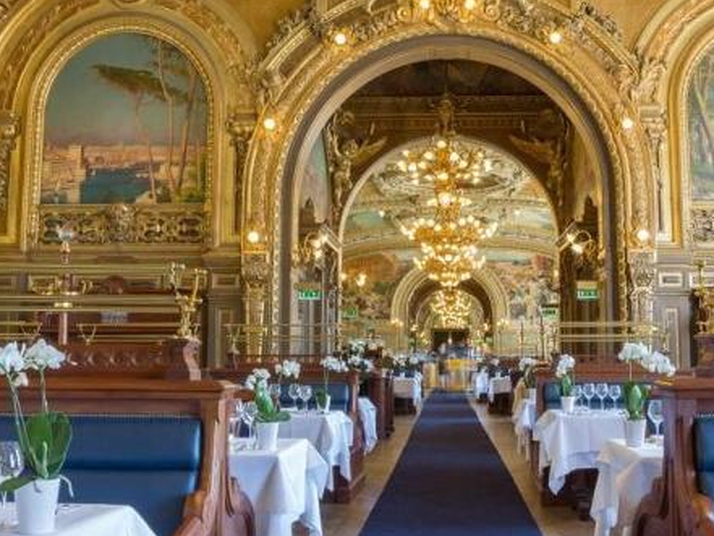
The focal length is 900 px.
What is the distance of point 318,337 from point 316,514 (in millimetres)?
9384

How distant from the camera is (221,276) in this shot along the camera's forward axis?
1346 cm

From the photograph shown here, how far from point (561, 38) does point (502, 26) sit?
90 centimetres

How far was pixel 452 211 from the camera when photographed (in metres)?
23.7

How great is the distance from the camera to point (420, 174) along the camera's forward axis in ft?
72.2

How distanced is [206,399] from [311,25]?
10663 millimetres

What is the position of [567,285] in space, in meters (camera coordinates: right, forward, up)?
(4.69, 19.69, -0.40)

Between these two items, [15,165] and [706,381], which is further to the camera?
[15,165]

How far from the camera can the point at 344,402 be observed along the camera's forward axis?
9383 mm

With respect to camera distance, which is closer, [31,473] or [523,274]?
[31,473]

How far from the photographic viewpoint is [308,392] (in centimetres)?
835

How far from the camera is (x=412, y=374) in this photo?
77.3 feet

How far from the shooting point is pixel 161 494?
3.78 m

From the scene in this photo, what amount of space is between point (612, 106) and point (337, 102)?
425cm

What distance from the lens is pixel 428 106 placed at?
67.2ft

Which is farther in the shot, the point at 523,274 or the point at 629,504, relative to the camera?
the point at 523,274

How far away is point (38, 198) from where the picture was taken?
14.0 m

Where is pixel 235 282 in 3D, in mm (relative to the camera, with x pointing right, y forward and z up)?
(-1760, 13421, -213)

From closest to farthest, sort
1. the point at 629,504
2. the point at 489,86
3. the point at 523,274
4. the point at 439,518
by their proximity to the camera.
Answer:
the point at 629,504 < the point at 439,518 < the point at 489,86 < the point at 523,274

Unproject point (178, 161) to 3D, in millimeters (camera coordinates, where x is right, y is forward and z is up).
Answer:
(-2683, 13982, 1626)

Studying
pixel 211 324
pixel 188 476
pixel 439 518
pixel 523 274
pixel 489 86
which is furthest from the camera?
pixel 523 274

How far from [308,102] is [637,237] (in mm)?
5296

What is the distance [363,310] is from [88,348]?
3423cm
